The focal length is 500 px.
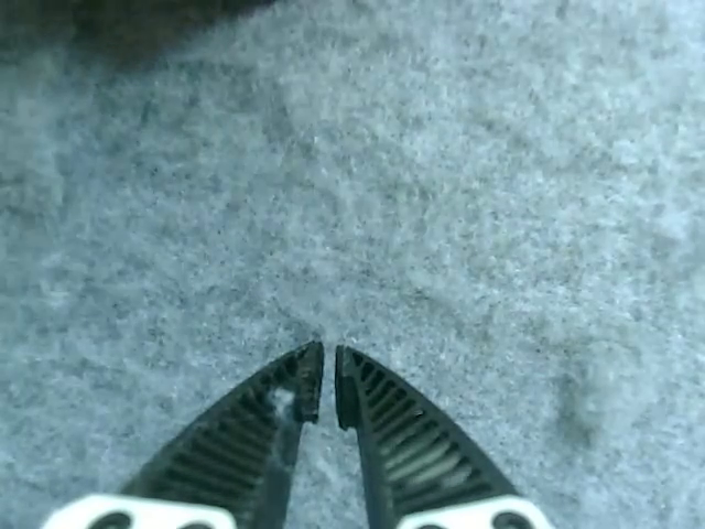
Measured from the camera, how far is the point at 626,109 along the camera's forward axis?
0.15 m

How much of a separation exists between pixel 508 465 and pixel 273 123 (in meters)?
0.11

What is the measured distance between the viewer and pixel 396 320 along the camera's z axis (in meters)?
0.14

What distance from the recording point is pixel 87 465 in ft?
0.41

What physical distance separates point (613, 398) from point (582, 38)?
106 millimetres

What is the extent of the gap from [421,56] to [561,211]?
61 mm

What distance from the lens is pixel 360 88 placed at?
144 mm

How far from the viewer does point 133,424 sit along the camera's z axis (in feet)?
0.42

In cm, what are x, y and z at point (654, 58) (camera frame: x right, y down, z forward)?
(8.8, -6.3, 15.2)

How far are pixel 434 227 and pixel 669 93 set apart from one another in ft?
0.28

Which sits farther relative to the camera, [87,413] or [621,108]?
[621,108]

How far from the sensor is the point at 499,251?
141 mm

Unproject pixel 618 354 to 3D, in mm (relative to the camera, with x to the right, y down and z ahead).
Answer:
(70, 25, 139)

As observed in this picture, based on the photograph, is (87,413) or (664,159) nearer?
(87,413)

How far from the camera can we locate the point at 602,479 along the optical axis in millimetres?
134

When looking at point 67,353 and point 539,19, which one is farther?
point 539,19

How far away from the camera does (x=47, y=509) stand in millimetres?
123

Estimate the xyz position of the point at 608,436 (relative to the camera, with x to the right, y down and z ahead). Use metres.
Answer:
(0.066, 0.047, 0.136)

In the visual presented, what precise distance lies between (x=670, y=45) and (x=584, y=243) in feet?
0.23

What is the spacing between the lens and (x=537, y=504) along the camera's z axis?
132 millimetres

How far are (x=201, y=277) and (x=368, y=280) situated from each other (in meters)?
0.04
